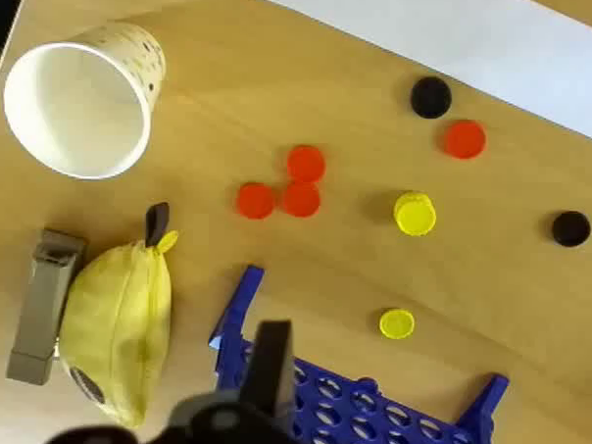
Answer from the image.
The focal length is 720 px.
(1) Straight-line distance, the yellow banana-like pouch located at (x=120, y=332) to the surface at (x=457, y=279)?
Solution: about 30.1 centimeters
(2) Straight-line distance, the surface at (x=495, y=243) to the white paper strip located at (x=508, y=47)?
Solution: about 17.1 centimeters
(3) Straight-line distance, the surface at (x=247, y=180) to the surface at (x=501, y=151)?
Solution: about 21.0 centimeters
